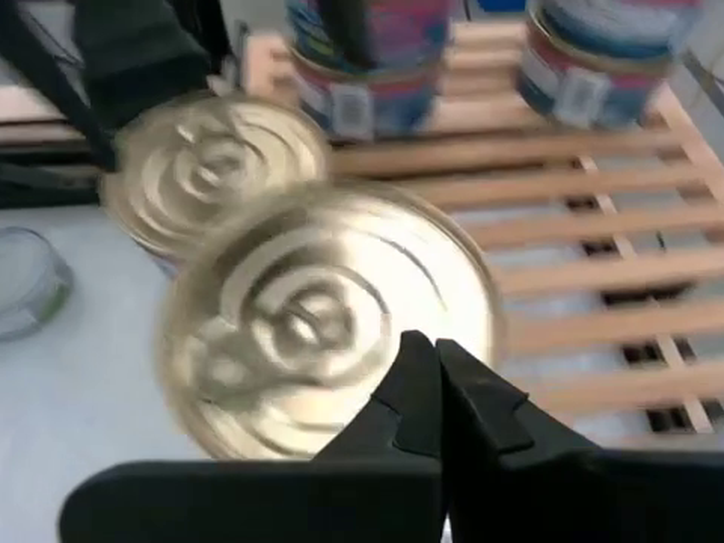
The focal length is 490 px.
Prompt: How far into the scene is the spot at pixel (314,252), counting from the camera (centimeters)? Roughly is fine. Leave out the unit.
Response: 12

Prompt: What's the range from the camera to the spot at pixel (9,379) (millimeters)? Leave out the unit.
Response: 373

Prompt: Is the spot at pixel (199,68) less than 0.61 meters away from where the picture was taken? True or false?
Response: True

